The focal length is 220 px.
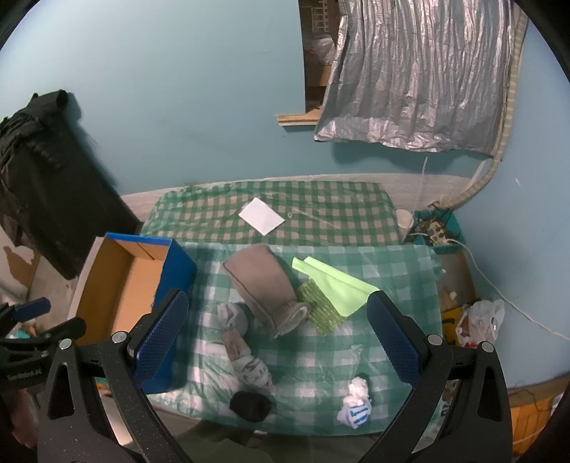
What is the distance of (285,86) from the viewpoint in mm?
629

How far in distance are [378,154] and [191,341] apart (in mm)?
956

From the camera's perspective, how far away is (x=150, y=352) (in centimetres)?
6.7

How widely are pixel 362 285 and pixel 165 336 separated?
39.4cm

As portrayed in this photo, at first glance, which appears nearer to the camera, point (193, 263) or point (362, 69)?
point (193, 263)

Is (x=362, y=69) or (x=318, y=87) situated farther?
(x=318, y=87)

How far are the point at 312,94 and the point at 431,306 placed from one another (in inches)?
31.11

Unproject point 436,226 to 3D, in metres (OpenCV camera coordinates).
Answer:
(0.996, -0.025, 1.100)

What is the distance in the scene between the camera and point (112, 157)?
0.837m

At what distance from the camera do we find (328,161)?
2.974 ft

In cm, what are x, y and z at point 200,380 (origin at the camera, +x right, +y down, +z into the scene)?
(-14.3, 28.3, 32.6)

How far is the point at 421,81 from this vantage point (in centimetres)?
47.9

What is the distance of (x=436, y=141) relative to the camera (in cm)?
62.3

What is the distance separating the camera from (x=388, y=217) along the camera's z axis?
849 mm

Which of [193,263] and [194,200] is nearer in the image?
[193,263]

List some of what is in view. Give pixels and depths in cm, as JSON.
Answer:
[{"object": "white paper sheet", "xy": [262, 215], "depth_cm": 93.1}, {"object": "grey sock ball", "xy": [233, 315], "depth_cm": 36.6}, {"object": "lime green cloth", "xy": [335, 281], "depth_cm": 41.2}, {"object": "white-and-blue sock ball", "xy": [354, 404], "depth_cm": 25.2}, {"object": "patterned sock", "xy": [249, 365], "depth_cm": 29.8}, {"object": "black sock ball", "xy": [249, 406], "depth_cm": 26.3}]

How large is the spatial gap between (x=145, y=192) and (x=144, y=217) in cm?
26.4

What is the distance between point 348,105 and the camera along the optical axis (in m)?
0.638
